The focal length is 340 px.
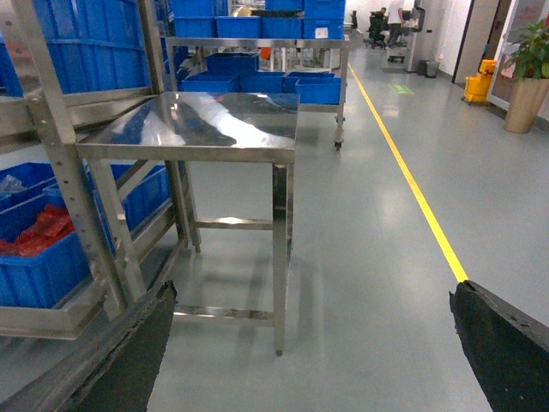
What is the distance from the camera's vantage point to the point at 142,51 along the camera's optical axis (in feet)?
4.319

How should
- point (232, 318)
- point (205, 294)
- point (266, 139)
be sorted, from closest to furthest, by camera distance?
point (266, 139), point (232, 318), point (205, 294)

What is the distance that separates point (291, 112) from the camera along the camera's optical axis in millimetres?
1108

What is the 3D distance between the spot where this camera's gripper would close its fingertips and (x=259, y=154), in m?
0.744

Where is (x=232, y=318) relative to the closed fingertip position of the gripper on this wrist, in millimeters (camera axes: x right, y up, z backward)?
(-164, -321, -1034)

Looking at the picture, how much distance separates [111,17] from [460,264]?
180.2cm

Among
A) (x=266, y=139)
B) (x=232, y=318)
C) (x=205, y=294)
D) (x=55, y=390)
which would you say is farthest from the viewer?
(x=205, y=294)

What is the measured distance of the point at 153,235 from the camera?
1455 mm

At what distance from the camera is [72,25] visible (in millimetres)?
1015

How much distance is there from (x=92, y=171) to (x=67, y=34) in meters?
0.475

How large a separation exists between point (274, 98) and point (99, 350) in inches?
52.31

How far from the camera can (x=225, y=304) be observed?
145.0 cm

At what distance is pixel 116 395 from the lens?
7.0 cm

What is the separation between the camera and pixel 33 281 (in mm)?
911

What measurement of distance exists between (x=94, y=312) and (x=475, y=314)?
3.836 ft

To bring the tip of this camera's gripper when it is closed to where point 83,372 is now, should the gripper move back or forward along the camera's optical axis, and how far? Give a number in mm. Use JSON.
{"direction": "back", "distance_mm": 37}

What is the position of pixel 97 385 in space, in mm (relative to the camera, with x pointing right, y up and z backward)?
(-34, -32, -63)

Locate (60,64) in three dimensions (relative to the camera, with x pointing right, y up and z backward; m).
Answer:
(-0.681, 0.464, -1.061)

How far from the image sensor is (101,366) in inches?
2.59

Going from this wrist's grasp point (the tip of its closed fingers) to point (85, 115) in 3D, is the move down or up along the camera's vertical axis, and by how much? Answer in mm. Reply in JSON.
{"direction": "up", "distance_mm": 284}

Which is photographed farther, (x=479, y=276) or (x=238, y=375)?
(x=479, y=276)

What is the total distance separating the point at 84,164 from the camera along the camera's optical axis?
2.889 ft

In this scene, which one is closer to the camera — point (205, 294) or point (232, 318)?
point (232, 318)

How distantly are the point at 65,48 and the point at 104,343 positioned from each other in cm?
126.7

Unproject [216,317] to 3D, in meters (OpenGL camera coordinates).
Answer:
(-0.210, -0.342, -1.136)

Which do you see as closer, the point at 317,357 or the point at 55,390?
the point at 55,390

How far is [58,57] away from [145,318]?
4.181ft
